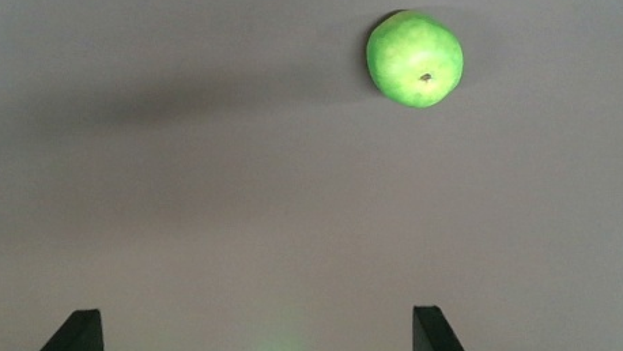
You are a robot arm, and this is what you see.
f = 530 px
### Up or down, in the image from the gripper's camera, to point the fingers at the apple near (412, 52)? Use a full sentence.
From the wrist cam's viewpoint, getting the tool on the apple near (412, 52) means going up.

### What lateral correction lines the TCP up with the apple near (412, 52)? A rough figure will do. Use a full sentence.
In the left-right direction, the apple near (412, 52) is displaced from the claw by 11 cm to the right.

### fingertips to the apple near (412, 52), forward component along the gripper's axis only? A rough figure will do. Use a full sentence.
Only counting the approach direction, the apple near (412, 52) is forward of the fingertip plane by 27 cm.

